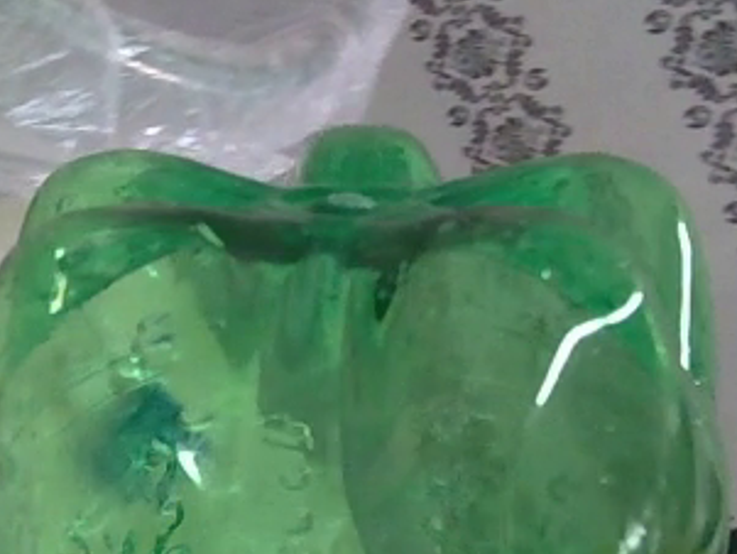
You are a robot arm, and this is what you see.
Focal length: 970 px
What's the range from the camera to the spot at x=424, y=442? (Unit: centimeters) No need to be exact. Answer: In this image, the depth of the spot at x=424, y=442 is roughly 7 centimetres.
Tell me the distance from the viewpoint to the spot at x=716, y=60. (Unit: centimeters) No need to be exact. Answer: The distance from the camera to the spot at x=716, y=60 comes out to 55 centimetres.
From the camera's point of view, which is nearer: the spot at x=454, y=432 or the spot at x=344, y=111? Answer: In the comparison between the spot at x=454, y=432 and the spot at x=344, y=111, the closer to the camera is the spot at x=454, y=432.
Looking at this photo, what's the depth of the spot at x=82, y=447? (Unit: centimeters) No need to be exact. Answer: The spot at x=82, y=447 appears at a camera distance of 6 centimetres.
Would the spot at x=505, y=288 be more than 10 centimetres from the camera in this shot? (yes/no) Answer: no
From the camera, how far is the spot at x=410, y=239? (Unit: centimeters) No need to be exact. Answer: Looking through the camera, the spot at x=410, y=239 is about 7 centimetres away.
